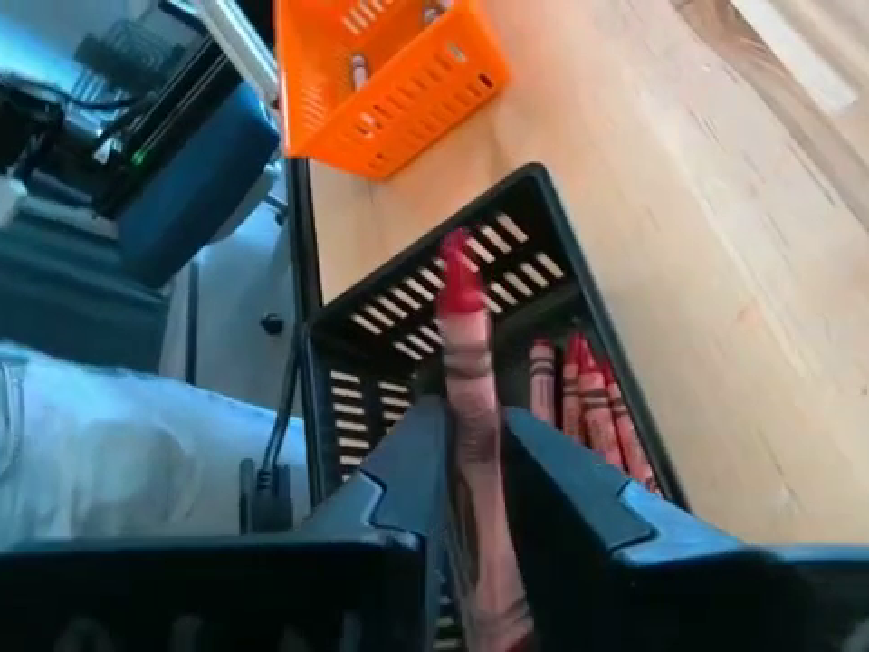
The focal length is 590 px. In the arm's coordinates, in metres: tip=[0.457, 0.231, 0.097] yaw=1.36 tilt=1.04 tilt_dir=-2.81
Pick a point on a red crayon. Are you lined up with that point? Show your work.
Red crayon: pixel (540, 350)
Where the gripper would land if lowered vertically: (485, 426)
Gap right in the image ~ -0.036 m (measured in the arm's xy plane; from this camera angle, the point appears right of the landing spot)
Gap up in the image ~ 0.057 m
Image right, in the arm's axes = (cos(yaw), sin(yaw)) = (cos(1.36), sin(1.36)) = (0.209, 0.978)
Image up, in the arm's axes = (-sin(yaw), cos(yaw)) = (-0.978, 0.209)
Move = gap right * image right + gap up * image up = -0.036 * (0.209, 0.978) + 0.057 * (-0.978, 0.209) = (-0.063, -0.023) m
Target = tip + move = (0.457, 0.231) + (-0.063, -0.023) = (0.394, 0.208) m
Length of the move = sqrt((-0.063)**2 + (-0.023)**2) = 0.067 m
Lined up (within 0.02 m)? 0.067 >= 0.02, so no
